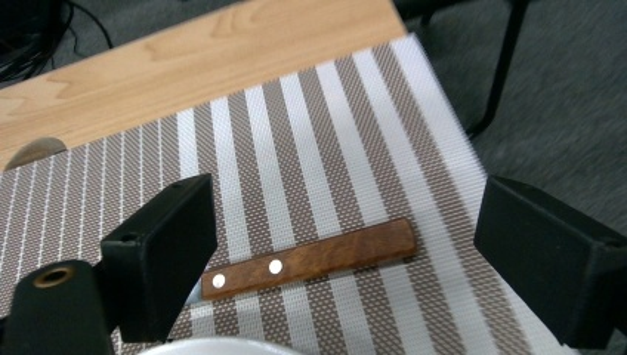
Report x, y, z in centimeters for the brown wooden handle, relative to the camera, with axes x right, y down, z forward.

(-0.1, 3.6, 14.0)

